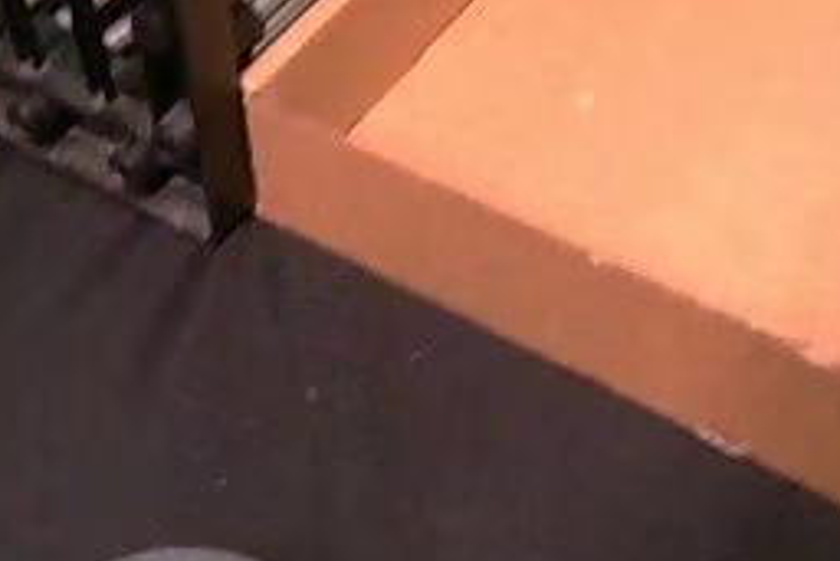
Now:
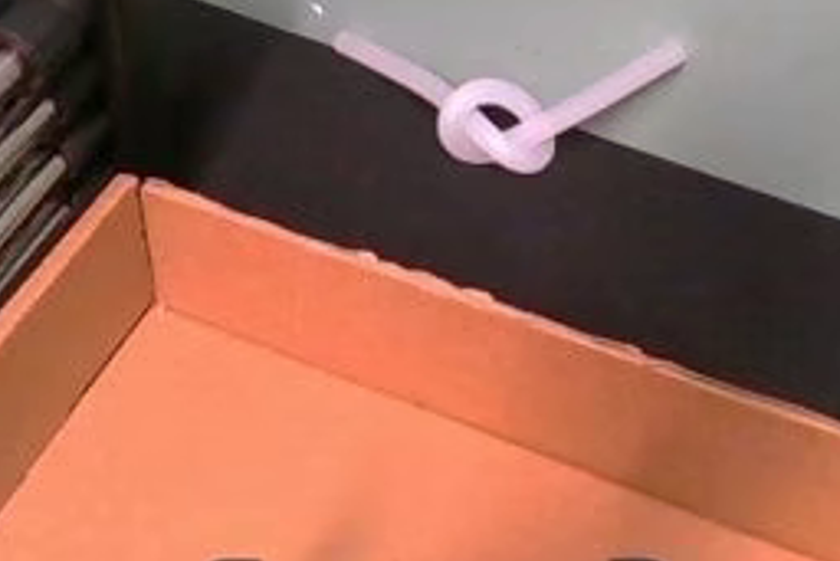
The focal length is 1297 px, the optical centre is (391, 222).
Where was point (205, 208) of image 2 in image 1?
out of view
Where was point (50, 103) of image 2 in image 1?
out of view
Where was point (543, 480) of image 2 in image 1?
out of view
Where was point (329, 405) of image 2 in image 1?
out of view
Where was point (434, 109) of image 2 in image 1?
out of view
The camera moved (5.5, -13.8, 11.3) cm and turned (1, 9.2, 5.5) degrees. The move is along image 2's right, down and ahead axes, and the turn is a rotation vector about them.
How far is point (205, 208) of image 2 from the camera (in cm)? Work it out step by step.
Same point in image 1: out of view, so can't triangulate
Depth ≈ 27.4 cm
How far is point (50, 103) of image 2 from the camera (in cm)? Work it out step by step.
Same point in image 1: out of view, so can't triangulate
Depth ≈ 26.3 cm
